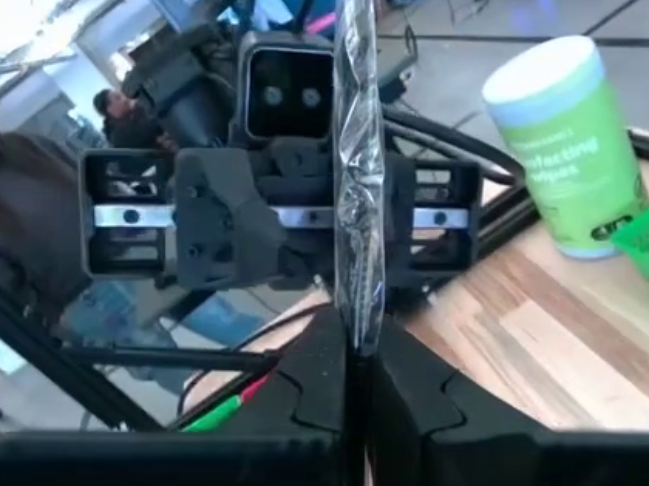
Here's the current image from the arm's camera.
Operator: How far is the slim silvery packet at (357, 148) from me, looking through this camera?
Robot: Approximately 9.9 centimetres.
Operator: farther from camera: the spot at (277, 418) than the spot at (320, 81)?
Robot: no
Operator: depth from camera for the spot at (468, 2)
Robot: Looks like 475.7 centimetres.
